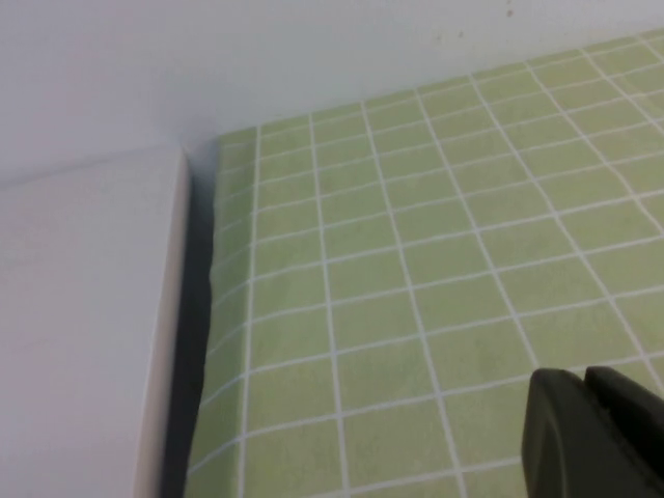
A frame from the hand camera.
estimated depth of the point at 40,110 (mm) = 571
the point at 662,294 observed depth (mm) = 331
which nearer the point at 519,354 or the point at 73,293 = point at 519,354
